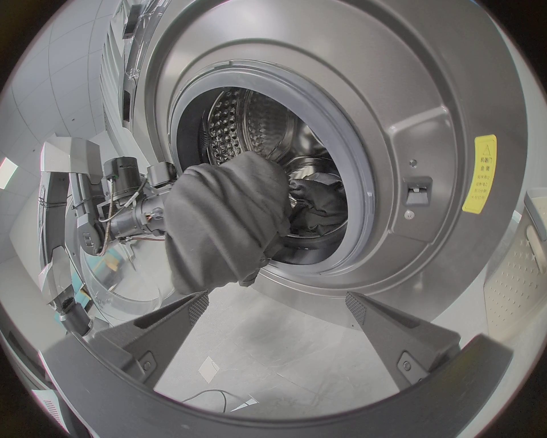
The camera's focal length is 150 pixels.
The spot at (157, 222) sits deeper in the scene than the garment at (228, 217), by 4.3 cm.
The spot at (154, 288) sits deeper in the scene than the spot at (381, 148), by 25.9 cm.
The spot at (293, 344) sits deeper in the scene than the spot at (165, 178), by 22.4 cm.
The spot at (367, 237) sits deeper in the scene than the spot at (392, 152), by 5.2 cm.
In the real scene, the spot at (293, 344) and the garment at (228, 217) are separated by 51.1 cm, point to point.
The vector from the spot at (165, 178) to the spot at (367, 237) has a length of 25.6 cm.
